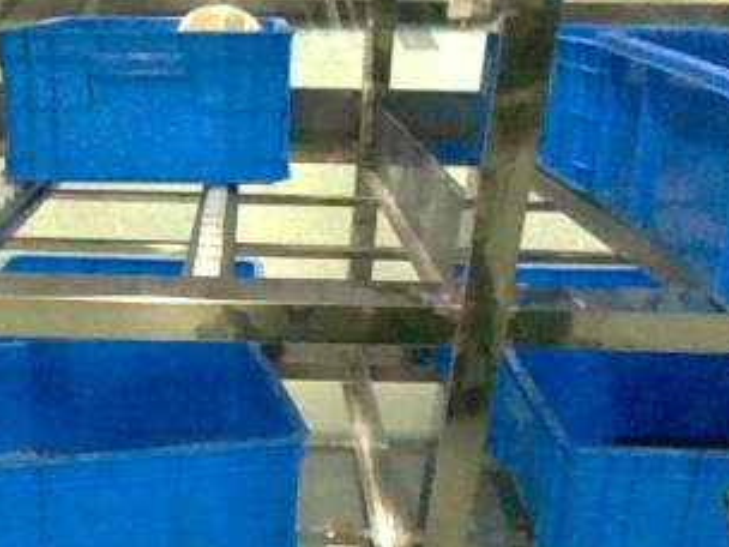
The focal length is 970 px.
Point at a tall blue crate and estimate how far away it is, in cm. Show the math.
Pixel: (113, 99)
Edge pixels: (5, 99), (288, 99)
Size in the image = 288 − 5 = 283 px
Real size ≈ 29.5 cm
Depth = focal length × real size ÷ size in the image = 970 × 29.5 ÷ 283 = 101.1 cm
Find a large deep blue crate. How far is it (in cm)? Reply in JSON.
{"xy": [80, 469], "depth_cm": 96.8}
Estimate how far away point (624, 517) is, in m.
1.05
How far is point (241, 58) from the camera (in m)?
1.00
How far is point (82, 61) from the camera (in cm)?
99.5
